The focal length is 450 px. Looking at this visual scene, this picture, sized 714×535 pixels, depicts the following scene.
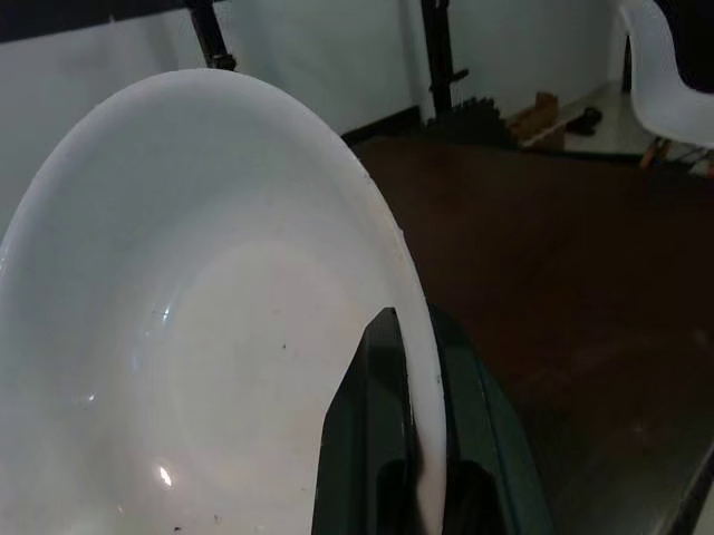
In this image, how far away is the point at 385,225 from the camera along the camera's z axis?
7.5 centimetres

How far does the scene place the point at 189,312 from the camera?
14.8cm

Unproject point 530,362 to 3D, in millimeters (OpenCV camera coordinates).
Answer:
(110, 61, 290)

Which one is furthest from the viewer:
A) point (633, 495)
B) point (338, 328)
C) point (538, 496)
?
point (633, 495)

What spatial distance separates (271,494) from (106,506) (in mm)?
54

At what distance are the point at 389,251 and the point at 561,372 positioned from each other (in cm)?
24.4

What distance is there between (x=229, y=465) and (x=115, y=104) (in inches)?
4.12

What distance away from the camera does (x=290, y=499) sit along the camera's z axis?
0.401 ft

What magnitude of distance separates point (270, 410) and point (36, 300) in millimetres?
83

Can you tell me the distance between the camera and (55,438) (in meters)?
0.14

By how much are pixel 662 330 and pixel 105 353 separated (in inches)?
12.08

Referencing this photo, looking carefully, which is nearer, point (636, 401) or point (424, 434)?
point (424, 434)

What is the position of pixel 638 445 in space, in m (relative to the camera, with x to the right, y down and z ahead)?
(0.143, 0.090, 0.231)

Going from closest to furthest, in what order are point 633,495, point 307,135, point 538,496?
point 538,496
point 307,135
point 633,495

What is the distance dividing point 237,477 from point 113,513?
4.0 centimetres

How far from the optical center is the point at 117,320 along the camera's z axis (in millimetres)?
152

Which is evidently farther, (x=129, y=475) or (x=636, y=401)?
(x=636, y=401)

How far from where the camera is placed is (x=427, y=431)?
0.07m

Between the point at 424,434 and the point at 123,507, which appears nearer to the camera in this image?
the point at 424,434

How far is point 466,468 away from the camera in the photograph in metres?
0.07

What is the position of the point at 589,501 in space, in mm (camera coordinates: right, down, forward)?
(109, 110, 215)

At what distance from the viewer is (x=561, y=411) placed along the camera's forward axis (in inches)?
10.09

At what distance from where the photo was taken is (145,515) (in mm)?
136
